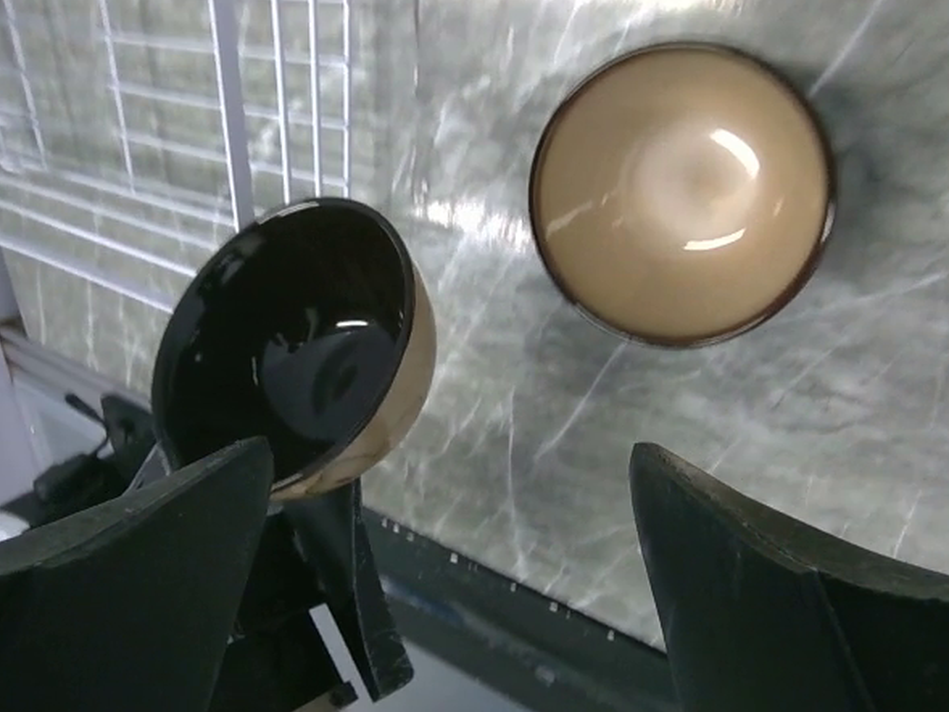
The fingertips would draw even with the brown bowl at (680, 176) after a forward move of 6 inches.
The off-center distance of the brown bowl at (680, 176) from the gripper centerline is 4 inches right.
